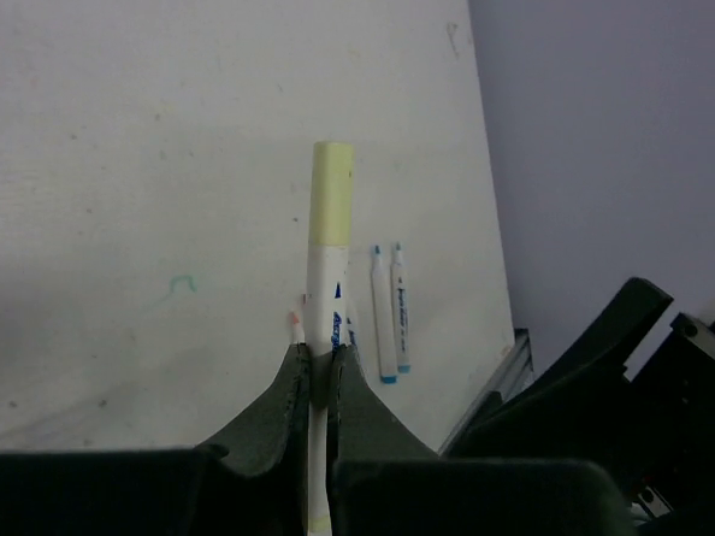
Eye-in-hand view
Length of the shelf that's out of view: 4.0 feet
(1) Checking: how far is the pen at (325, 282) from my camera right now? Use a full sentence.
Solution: The depth at the pen at (325, 282) is 0.140 metres.
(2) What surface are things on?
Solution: A marked, white tabletop
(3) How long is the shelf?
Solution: 4.0 feet
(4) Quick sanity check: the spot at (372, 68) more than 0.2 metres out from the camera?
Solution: Yes
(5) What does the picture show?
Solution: A dark gripper holds a white marker with a pale yellow end above a white surface where more markers lie.
